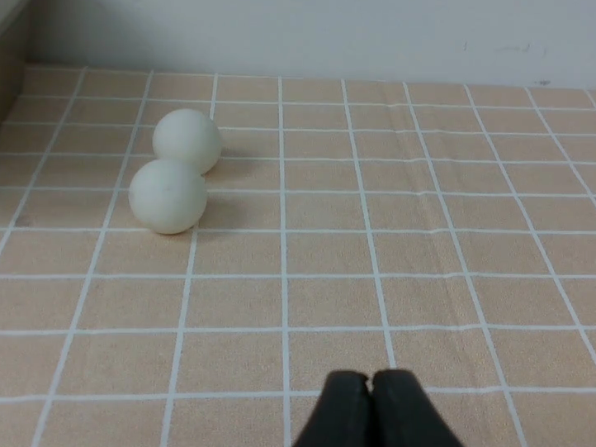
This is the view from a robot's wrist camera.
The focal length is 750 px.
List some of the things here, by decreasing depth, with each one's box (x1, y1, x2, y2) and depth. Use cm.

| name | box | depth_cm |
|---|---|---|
| white ball | [152, 109, 222, 174] | 42.6 |
| white ball | [129, 159, 207, 235] | 38.0 |

